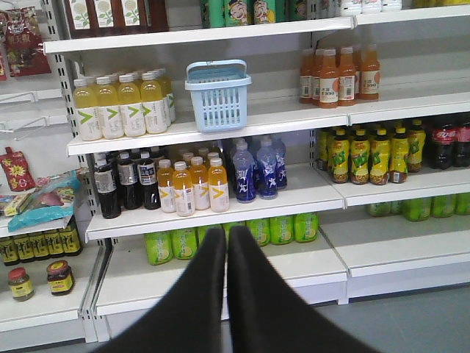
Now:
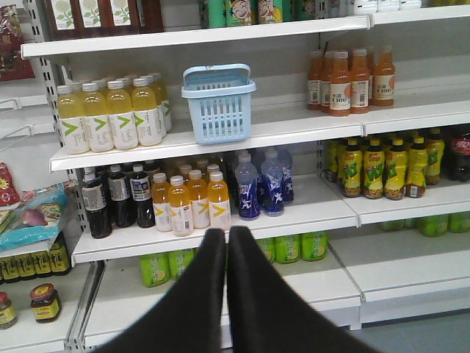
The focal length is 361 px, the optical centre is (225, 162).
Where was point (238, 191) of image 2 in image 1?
[236, 177]
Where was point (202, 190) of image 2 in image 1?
[203, 175]
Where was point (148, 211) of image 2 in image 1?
[153, 195]
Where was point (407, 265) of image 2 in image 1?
[391, 246]
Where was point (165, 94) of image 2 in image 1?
[170, 88]
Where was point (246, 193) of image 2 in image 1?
[243, 178]
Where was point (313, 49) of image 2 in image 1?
[306, 47]
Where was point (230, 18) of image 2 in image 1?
[228, 18]
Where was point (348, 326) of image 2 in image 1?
[336, 301]
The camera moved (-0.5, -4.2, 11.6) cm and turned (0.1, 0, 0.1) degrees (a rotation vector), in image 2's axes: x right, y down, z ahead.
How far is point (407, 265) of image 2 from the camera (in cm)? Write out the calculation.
Match in image 1: (391, 246)
Lens distortion: small
With the camera's turn undone = (391, 246) rotated by (-0.1, 0, -0.1) degrees = (391, 246)
Parallax in y = 246 - 265 = -19 px
Pixels from centre = 246 - 162 = 84 px
Depth = (focal length * move down - pixels from centre * move ahead) / parallax = (361 * (-4.2) - 84 * 11.6) / (-19) = (-1516.2 - 974.4) / (-19) = -2490.6 / (-19) = 131.1 cm
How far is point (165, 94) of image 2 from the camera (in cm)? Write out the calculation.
Match in image 1: (170, 88)
Lens distortion: small
With the camera's turn undone = (170, 88) rotated by (-0.1, 0, -0.1) degrees = (170, 89)
Parallax in x = 170 - 165 = 5 px, too small to triangulate
Depth ≈ 105.3 cm
